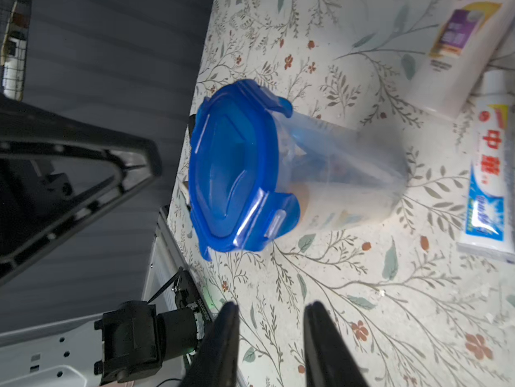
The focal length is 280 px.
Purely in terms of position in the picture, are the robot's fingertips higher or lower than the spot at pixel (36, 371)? In the picture, the robot's fingertips appear higher than the spot at pixel (36, 371).
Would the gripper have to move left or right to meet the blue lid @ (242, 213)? Hmm, left.
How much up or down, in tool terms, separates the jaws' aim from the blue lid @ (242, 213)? Shift 0.3 inches up to line up.
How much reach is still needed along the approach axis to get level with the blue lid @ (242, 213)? Around 1.8 inches forward.
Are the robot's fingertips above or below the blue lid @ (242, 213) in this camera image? In the camera image, the robot's fingertips are below the blue lid @ (242, 213).
